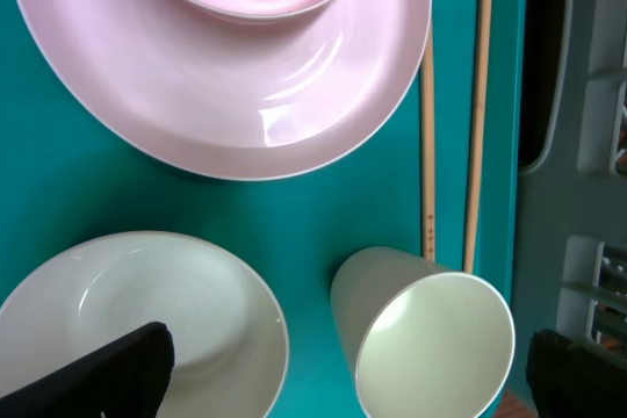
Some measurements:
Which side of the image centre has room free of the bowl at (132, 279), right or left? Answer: right
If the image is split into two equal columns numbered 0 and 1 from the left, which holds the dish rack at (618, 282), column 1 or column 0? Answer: column 1
